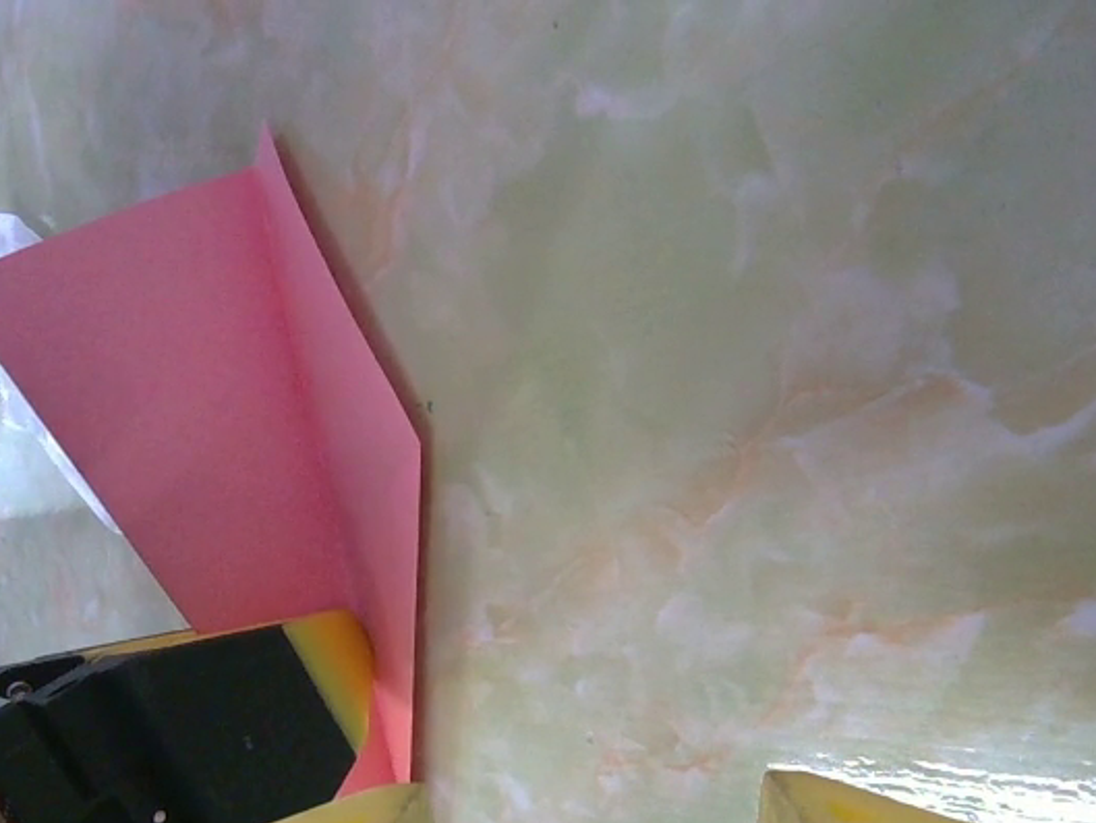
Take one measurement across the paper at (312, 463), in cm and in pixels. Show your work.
True size ≈ 7.4 cm
Opposite edges: (137, 549), (407, 417)
Size in pixels = √((407 − 137)² + (549 − 417)²) = 301 px
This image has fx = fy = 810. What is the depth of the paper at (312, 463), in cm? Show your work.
Depth = focal length × true size / size in pixels = 810 × 7.4 / 301 = 19.9 cm
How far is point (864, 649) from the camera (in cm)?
12.3
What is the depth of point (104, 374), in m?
0.191
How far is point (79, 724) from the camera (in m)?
0.145
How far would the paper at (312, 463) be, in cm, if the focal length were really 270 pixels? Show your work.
Depth = focal length × true size / size in pixels = 270 × 7.4 / 301 = 6.6 cm
